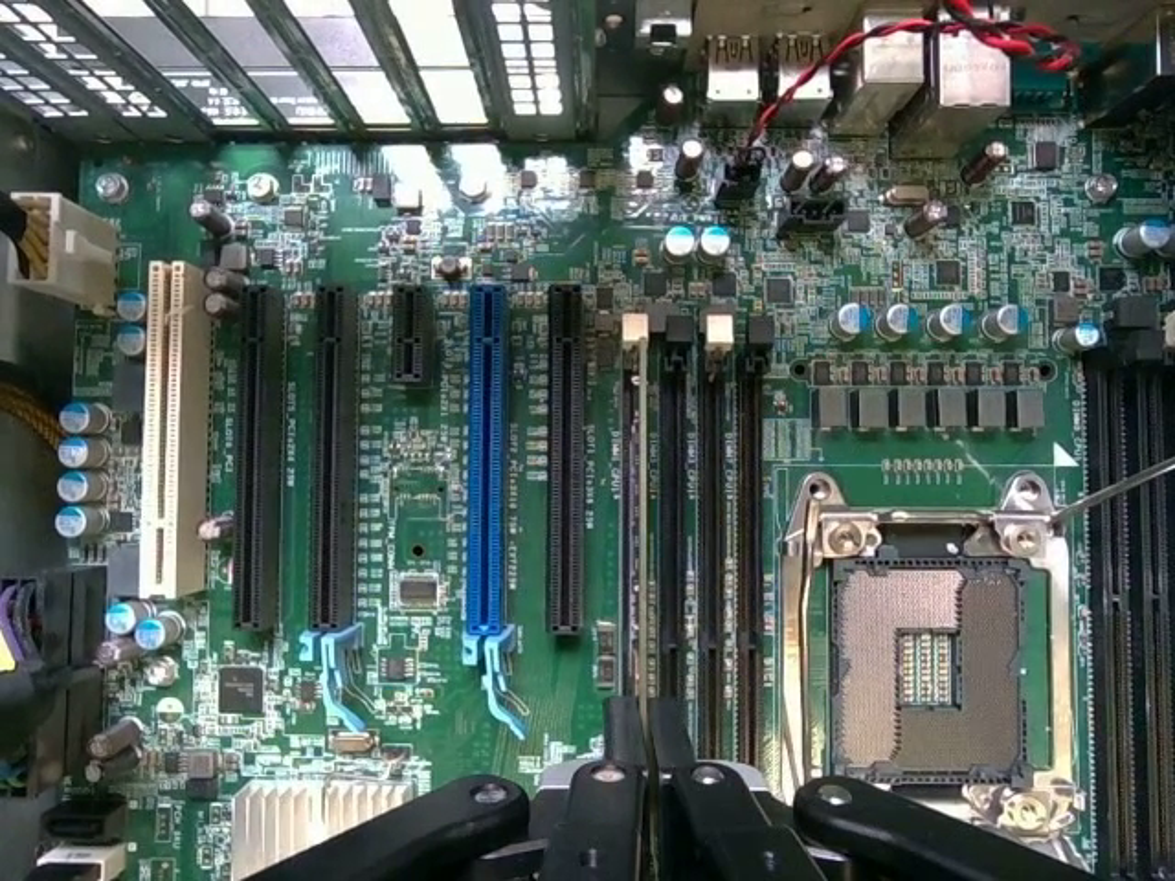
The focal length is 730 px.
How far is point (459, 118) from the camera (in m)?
0.190
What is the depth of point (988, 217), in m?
0.196
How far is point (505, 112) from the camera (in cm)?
18.5
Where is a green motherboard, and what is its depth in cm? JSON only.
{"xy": [671, 514], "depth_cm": 19.2}
